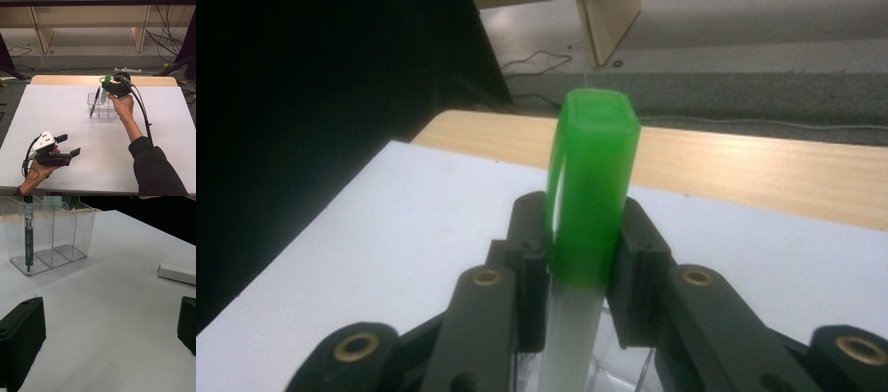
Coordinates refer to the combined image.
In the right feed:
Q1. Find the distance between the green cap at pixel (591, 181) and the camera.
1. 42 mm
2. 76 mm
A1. 2

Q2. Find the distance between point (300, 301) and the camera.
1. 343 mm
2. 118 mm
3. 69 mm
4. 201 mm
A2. 1

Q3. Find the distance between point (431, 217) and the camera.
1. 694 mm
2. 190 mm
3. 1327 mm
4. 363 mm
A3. 4

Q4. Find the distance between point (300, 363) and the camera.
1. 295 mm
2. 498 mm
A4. 1

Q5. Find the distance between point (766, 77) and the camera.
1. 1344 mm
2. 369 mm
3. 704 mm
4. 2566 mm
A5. 1

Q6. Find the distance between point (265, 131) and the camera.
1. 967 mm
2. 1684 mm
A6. 1

